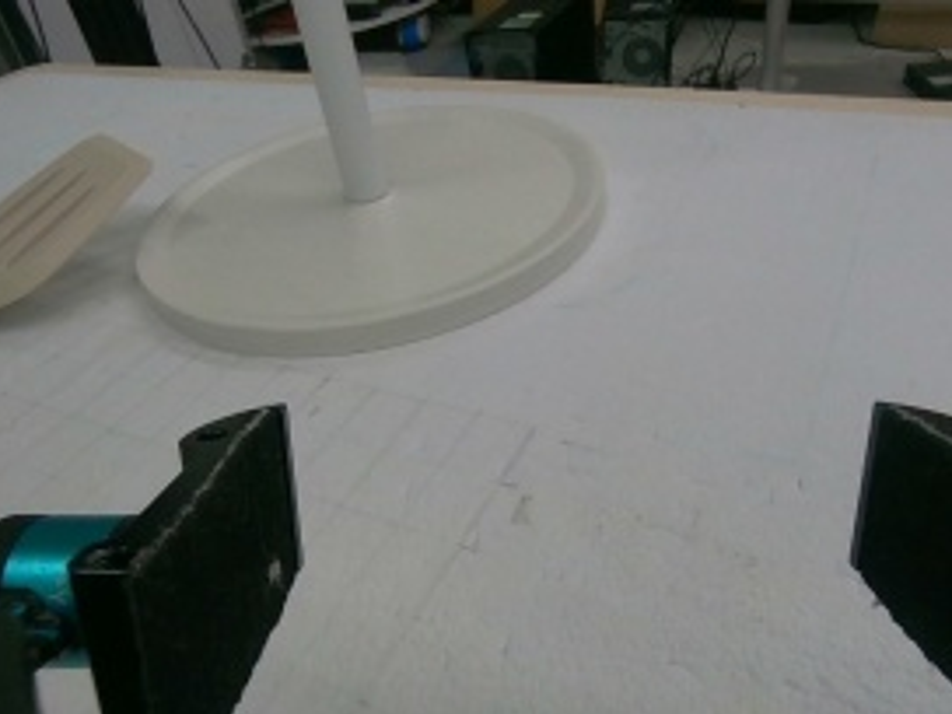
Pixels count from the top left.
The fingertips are 3.0 inches off the work surface.
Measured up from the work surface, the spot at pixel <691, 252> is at 0.0 inches.
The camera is 6.1 inches above the work surface.
